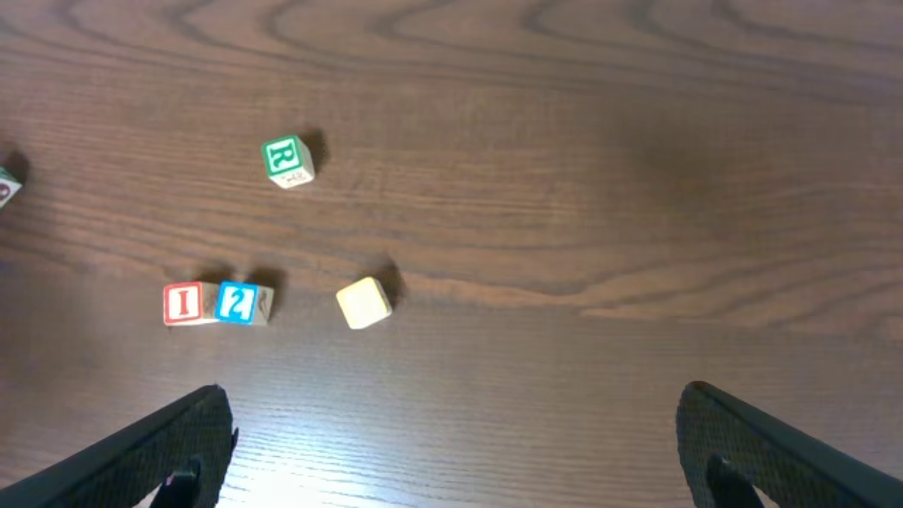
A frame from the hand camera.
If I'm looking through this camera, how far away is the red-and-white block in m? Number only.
0.349

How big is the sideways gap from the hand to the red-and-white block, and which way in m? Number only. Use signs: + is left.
+0.199

